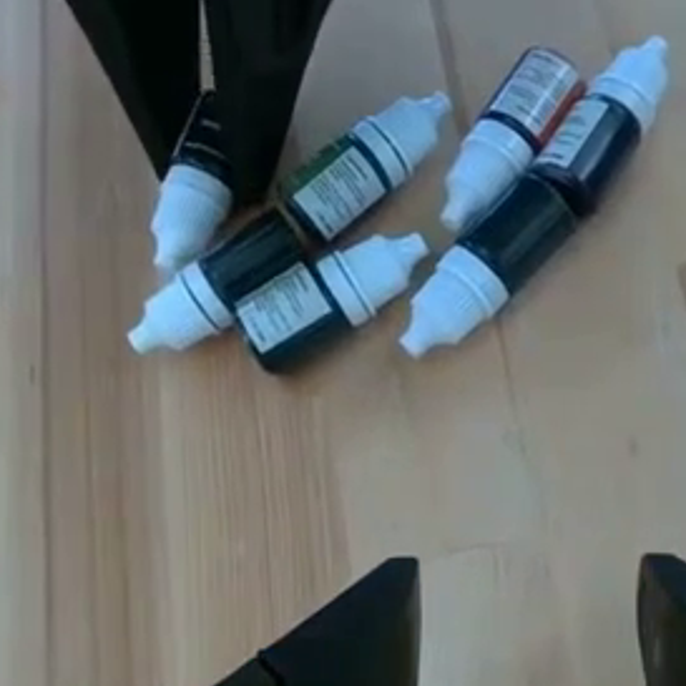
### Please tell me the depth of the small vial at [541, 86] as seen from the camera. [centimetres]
19.2

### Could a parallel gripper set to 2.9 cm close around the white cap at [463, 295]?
Yes

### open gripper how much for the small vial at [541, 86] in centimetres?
1.5

